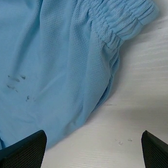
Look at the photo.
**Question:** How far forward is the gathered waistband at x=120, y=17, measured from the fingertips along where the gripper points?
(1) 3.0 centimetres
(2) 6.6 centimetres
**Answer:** 2

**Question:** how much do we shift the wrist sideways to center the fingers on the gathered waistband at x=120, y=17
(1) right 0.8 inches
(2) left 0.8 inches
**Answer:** 1

